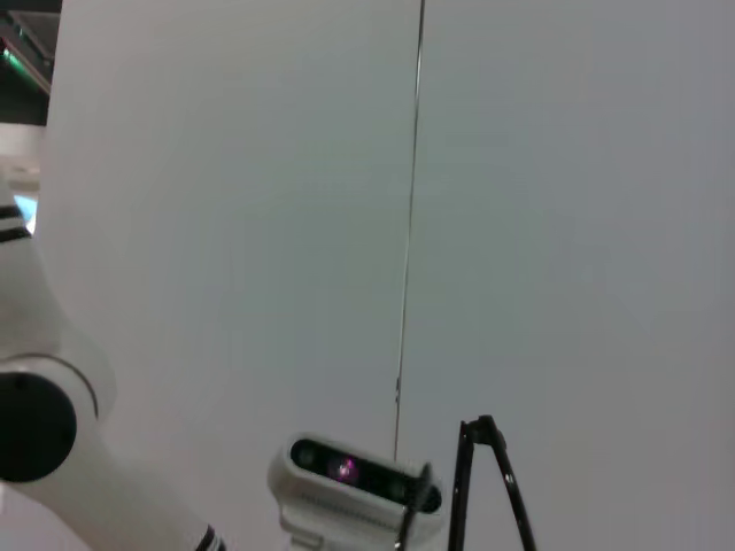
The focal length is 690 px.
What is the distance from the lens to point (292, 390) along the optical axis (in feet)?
2.27

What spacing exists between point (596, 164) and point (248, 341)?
0.39m

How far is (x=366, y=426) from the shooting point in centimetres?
68.6

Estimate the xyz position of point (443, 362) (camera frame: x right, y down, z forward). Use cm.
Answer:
(6.8, 8.4, 68.6)

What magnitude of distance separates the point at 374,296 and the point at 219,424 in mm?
200

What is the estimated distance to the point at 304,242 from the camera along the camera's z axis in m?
0.71

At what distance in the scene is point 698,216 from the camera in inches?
26.54

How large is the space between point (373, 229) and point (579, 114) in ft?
0.77

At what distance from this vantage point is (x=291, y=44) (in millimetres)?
734

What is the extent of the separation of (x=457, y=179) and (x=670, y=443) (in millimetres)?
323

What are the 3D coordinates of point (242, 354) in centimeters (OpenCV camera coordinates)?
(-13.3, 7.8, 70.1)

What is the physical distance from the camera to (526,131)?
704 mm

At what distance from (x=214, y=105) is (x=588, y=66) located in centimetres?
38.8

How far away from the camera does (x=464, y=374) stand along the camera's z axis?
683 mm

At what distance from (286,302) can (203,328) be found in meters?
0.09

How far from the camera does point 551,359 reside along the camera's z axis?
676 mm

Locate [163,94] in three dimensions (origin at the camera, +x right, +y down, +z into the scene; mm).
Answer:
(-224, -194, 743)

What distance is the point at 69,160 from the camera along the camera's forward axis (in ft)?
2.44
